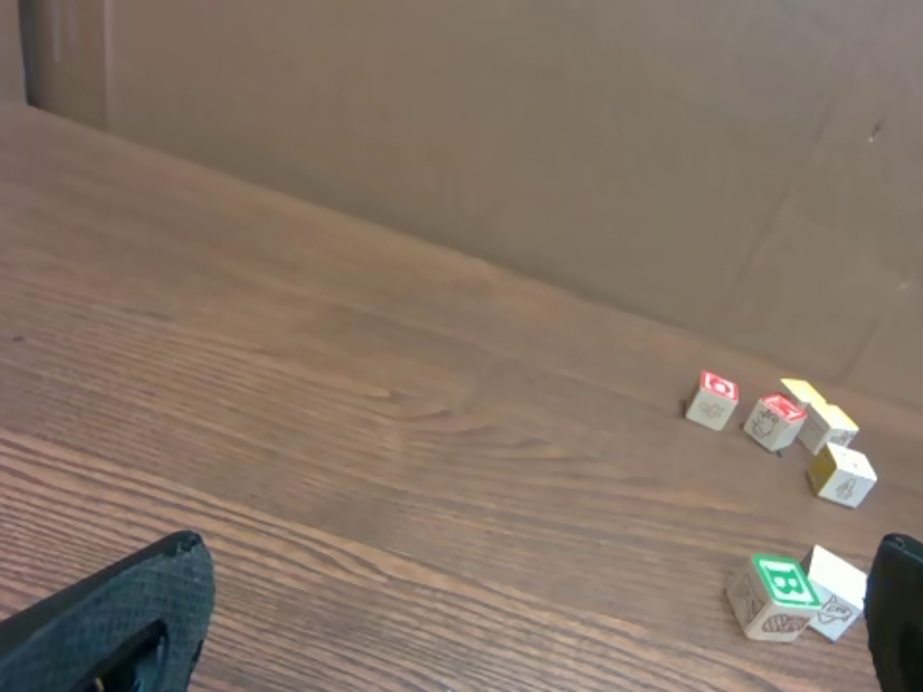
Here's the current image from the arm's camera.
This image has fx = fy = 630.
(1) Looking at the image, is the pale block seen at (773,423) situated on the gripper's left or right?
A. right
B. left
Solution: A.
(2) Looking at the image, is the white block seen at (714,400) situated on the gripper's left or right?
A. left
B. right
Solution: B.
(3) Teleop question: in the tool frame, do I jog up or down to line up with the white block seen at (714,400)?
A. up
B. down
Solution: B.
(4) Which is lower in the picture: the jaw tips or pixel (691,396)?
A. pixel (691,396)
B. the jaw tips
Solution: B.
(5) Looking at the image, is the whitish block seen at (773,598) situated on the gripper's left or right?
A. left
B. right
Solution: B.
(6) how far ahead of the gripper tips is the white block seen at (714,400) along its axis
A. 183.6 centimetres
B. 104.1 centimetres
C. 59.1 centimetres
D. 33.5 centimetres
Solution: D.
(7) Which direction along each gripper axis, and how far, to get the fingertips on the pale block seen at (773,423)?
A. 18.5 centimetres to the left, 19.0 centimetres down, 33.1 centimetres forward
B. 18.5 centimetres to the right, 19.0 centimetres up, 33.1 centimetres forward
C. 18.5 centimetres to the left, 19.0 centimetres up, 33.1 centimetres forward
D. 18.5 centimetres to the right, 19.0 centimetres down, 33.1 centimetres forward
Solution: D.
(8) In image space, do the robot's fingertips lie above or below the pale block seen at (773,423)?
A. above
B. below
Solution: B.
